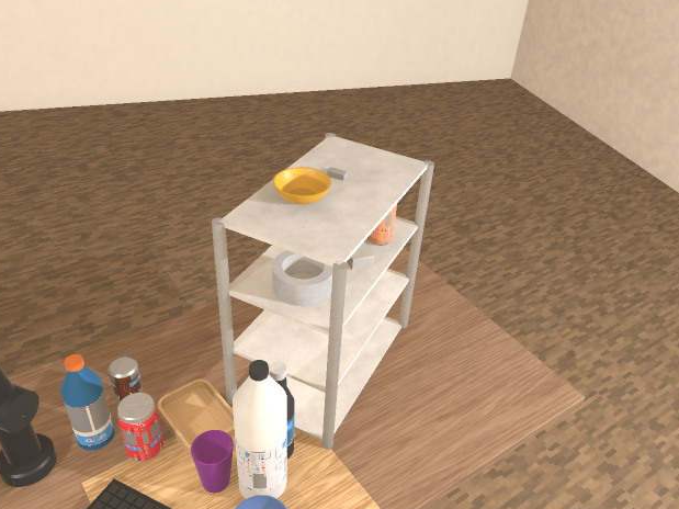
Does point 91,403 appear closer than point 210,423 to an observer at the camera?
Yes

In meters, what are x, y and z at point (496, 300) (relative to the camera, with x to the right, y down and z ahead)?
(0.696, 0.201, 2.620)

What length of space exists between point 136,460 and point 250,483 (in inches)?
9.49

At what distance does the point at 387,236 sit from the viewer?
1.206m

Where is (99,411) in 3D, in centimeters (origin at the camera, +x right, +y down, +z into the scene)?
(-44.0, 28.9, 111.3)

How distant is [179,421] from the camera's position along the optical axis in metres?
1.212

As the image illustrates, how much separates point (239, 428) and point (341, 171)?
494 millimetres

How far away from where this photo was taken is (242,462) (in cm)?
102.3

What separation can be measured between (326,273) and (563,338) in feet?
5.609

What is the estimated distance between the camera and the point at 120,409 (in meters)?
1.081

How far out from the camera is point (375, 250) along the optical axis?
1206 millimetres

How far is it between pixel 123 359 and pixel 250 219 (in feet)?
1.334

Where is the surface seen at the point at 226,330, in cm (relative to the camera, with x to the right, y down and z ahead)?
(-21.1, 14.3, 113.0)

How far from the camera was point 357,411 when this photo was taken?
1.259 m

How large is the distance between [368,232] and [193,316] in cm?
64.7

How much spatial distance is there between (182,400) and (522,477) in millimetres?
1205

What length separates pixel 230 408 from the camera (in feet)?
4.003

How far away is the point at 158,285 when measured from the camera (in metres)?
2.577

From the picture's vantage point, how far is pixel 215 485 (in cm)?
107.7
